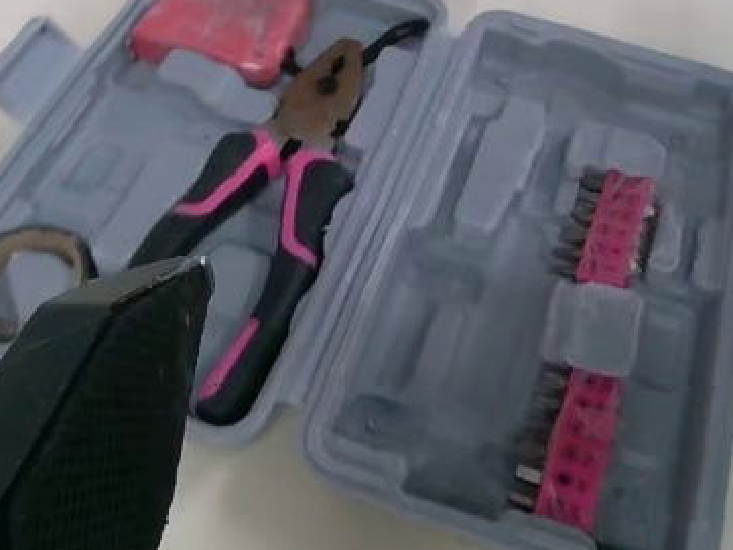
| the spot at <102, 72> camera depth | 11.8 inches |
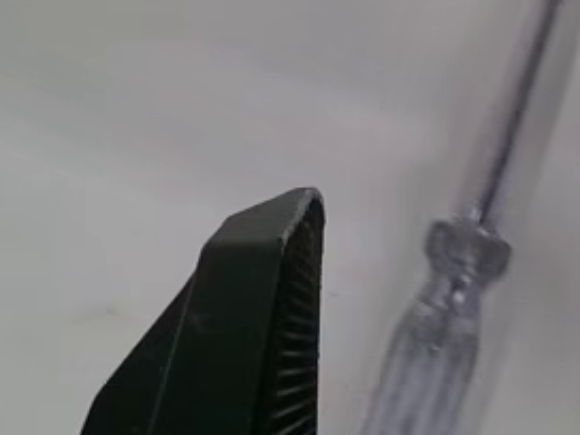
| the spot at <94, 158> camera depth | 5.5 inches |
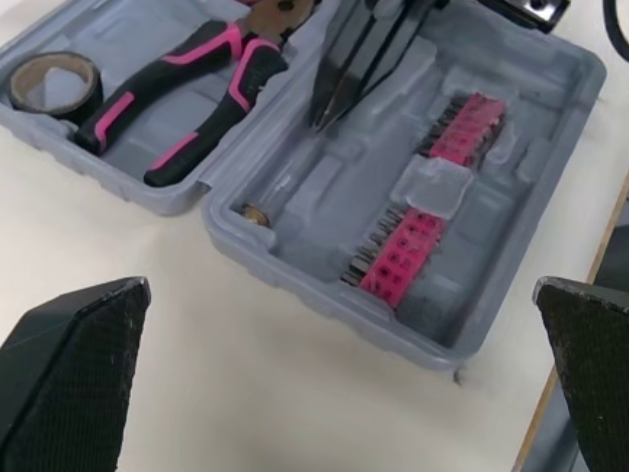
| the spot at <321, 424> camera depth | 7.9 inches |
